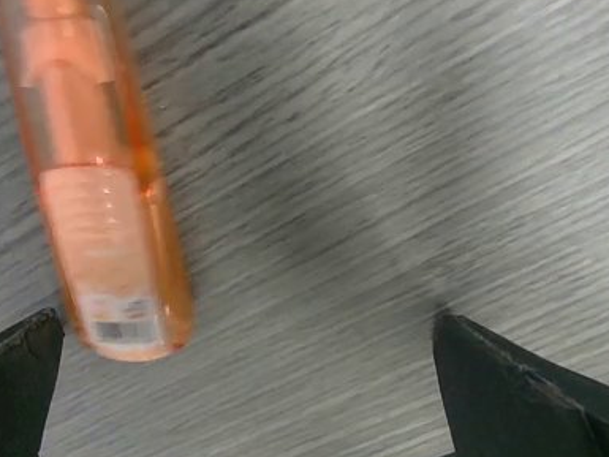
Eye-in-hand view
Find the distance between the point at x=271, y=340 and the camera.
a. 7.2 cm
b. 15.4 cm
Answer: b
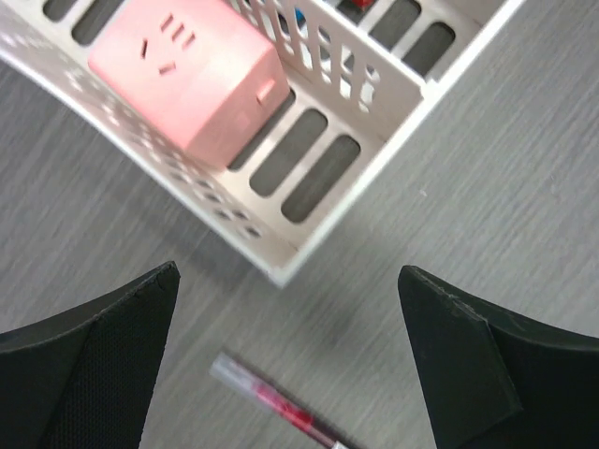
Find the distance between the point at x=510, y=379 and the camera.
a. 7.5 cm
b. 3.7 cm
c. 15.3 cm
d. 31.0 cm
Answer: a
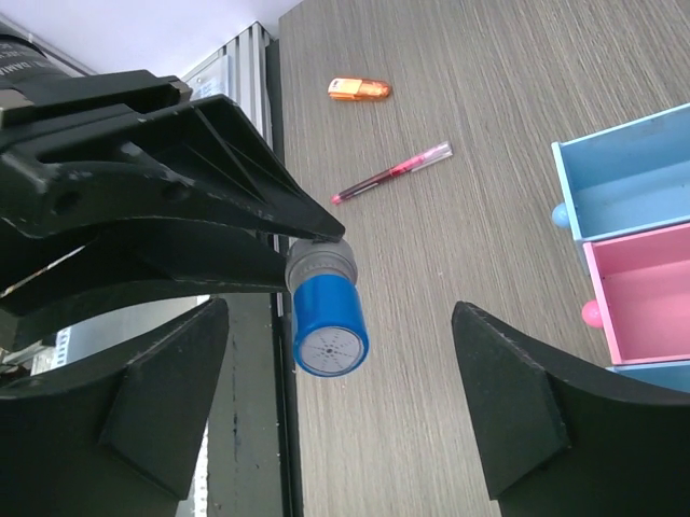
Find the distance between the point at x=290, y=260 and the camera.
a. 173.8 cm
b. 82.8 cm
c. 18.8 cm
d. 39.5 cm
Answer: c
